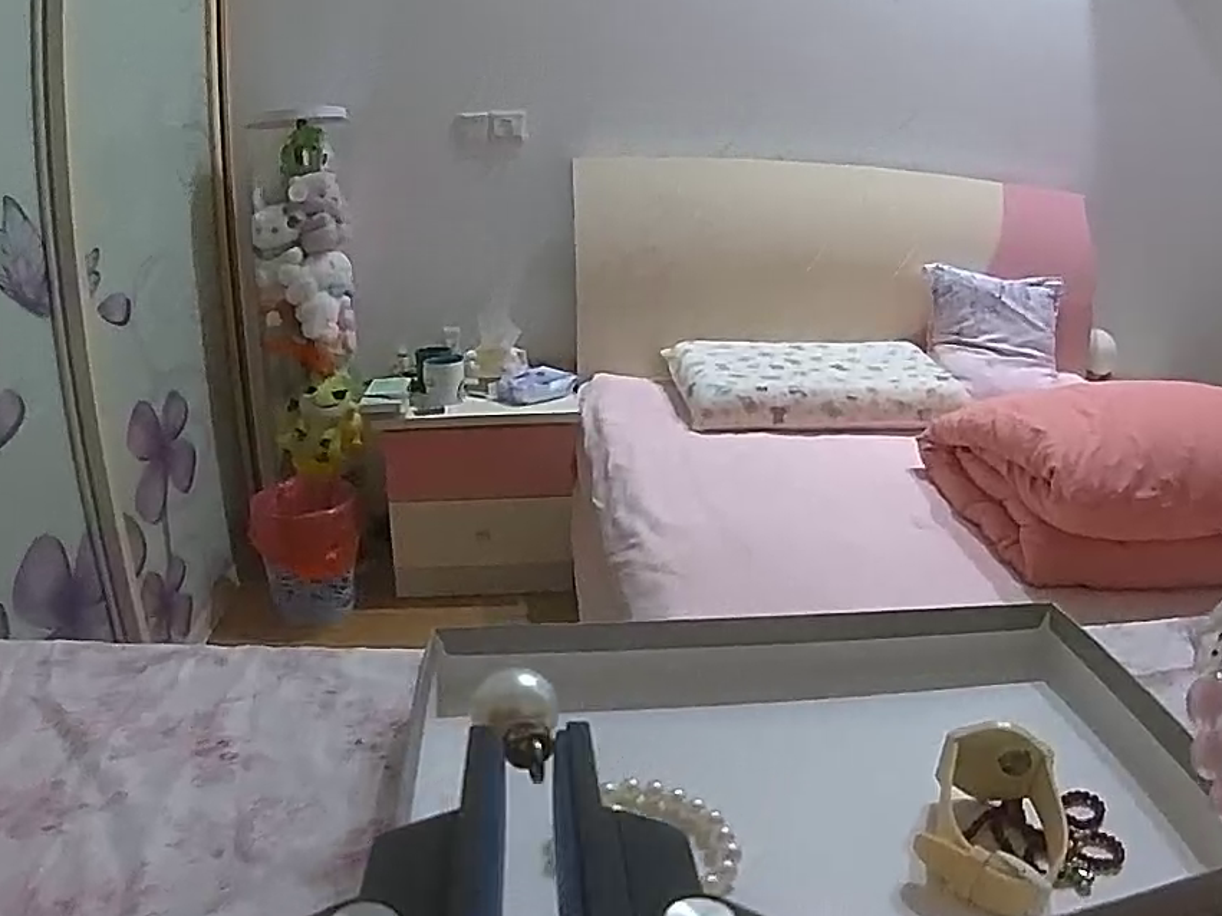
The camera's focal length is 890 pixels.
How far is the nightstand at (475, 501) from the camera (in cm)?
211.4
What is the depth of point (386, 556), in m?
2.179
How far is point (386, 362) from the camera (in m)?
2.248
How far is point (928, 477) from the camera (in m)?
1.559
